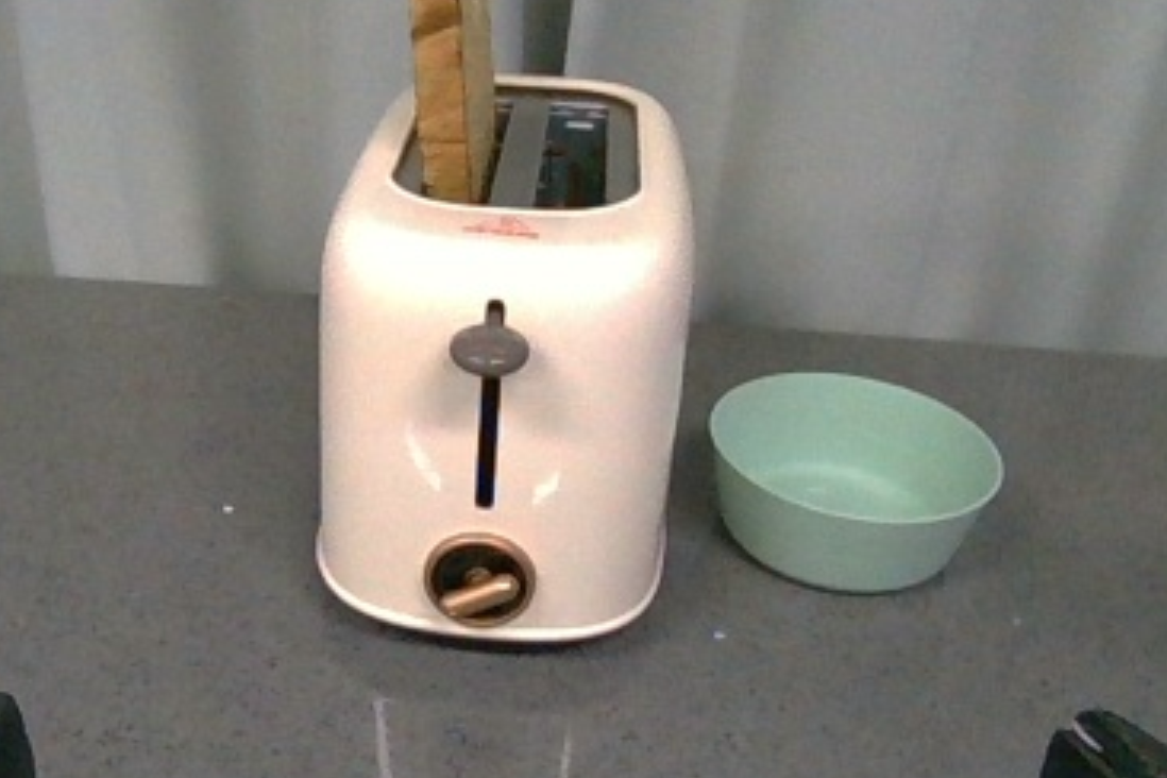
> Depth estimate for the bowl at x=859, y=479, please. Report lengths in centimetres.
58.7
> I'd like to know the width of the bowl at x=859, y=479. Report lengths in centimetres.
11.5
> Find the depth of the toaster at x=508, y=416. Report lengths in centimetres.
41.6
